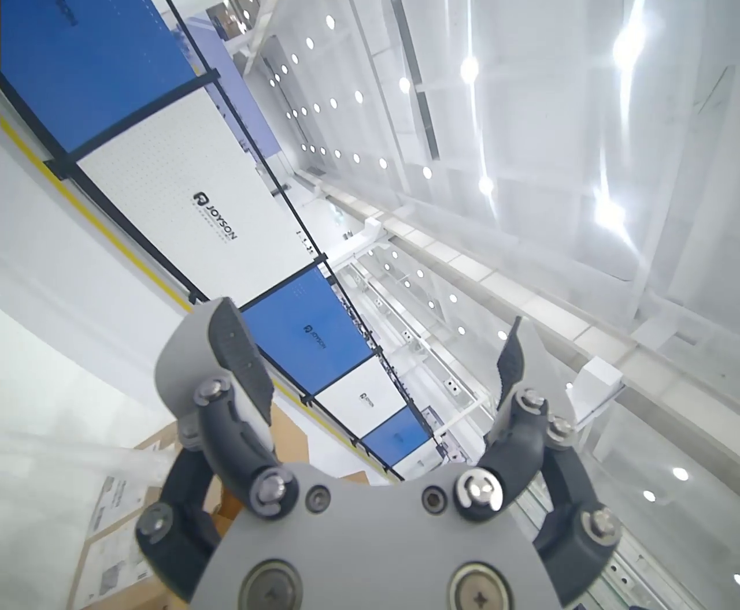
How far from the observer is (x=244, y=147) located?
6.564ft

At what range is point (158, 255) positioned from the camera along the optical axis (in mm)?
2064

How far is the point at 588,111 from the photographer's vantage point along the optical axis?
506.9 cm

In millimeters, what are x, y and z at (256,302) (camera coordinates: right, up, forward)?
(-1145, 30, 2609)

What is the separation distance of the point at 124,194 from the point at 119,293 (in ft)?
2.47

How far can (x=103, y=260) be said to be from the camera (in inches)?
62.59

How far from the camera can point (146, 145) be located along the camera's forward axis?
1.72m

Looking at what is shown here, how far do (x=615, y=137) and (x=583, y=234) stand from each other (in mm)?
2328

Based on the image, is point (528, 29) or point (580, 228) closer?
point (528, 29)

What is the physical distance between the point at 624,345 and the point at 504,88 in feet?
22.41

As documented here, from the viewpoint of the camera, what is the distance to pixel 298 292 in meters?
2.74

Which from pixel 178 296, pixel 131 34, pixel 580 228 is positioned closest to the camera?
pixel 131 34

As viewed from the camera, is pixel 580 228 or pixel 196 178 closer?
pixel 196 178

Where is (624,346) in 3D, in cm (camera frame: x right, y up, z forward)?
(613.8, -103.5, 658.0)

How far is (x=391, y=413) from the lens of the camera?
177.63 inches

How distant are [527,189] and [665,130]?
3.15m

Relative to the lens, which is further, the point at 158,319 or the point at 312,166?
the point at 312,166

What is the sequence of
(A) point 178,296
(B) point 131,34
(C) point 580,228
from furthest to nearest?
(C) point 580,228 > (A) point 178,296 > (B) point 131,34

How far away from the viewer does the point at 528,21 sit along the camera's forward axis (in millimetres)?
4893

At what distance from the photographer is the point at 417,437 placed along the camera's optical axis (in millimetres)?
5308

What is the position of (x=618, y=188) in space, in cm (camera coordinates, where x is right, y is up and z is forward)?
(502.8, 245.7, 545.4)

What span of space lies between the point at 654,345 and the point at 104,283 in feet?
31.00

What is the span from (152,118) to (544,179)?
25.348 feet
